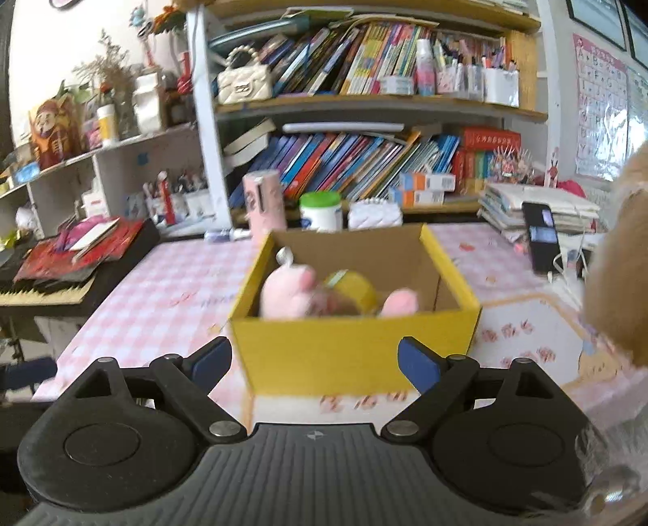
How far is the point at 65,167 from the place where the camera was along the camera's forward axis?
0.90 metres

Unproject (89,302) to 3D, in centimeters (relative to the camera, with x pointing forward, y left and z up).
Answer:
(51.5, 47.4, -7.1)

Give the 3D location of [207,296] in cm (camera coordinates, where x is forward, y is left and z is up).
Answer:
(52.2, 18.8, -4.9)

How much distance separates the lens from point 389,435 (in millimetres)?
54

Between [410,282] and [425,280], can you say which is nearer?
[425,280]

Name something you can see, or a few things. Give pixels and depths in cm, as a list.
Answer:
- pink checked tablecloth [154, 299]: 52.5 cm
- pink cylinder [263, 202]: 63.3 cm
- yellow cardboard box [352, 344]: 27.5 cm
- pink plush toy [290, 293]: 31.0 cm
- green-lidded tub [319, 211]: 63.6 cm
- phone [543, 239]: 48.0 cm

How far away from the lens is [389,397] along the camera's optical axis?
0.31 metres

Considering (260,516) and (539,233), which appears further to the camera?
(539,233)

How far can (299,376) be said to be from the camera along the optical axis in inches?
11.97

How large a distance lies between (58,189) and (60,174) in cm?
6.5

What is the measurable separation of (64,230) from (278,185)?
70.8cm

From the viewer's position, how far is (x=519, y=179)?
707 mm

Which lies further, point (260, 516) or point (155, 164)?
point (155, 164)

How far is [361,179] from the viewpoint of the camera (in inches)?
30.60

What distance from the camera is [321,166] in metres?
0.76

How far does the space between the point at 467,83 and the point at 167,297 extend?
0.83 meters

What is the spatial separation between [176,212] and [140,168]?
0.27 metres

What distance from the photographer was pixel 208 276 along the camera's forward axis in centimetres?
58.5
